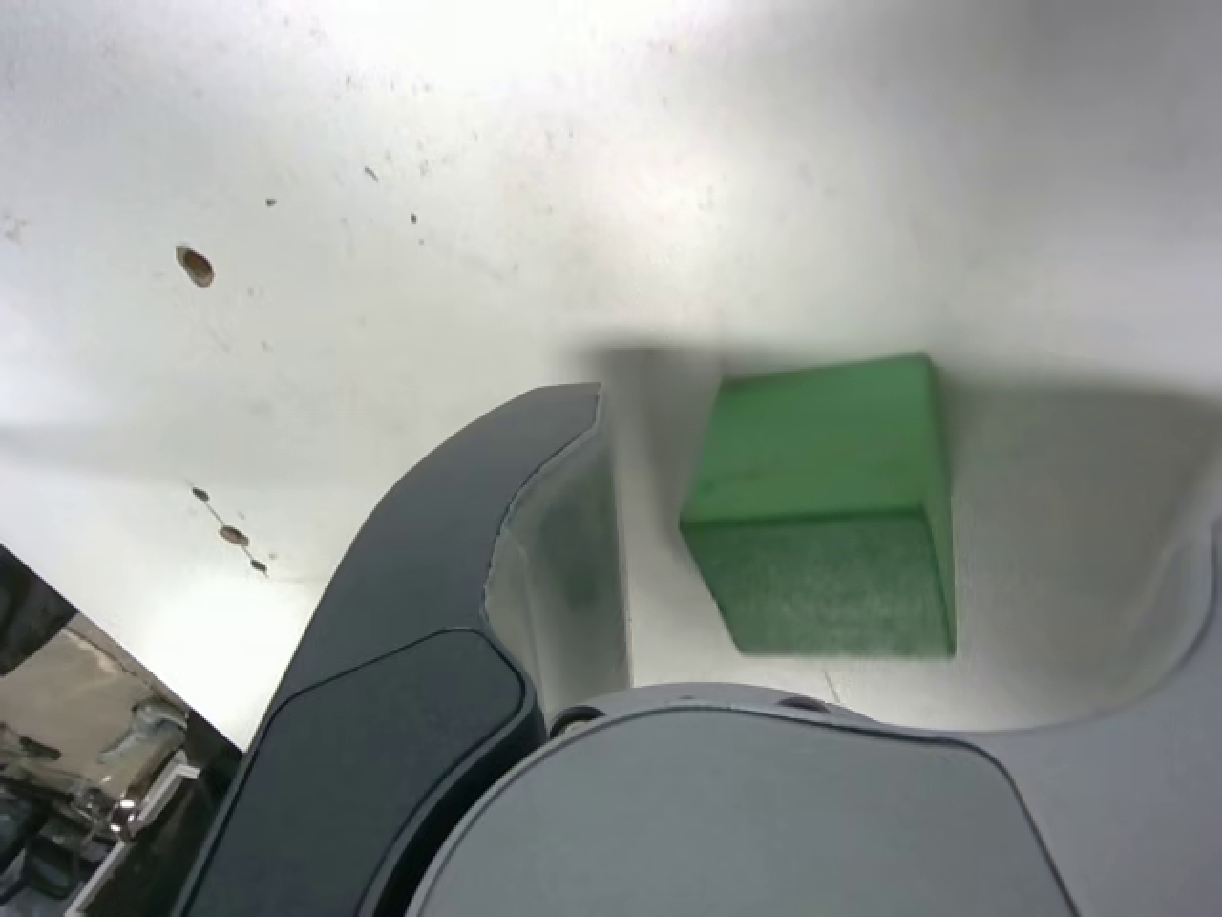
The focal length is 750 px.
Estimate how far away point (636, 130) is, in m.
0.123
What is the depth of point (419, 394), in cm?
18.3
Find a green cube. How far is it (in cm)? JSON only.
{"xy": [816, 511], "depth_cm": 11.7}
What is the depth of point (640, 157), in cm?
12.6
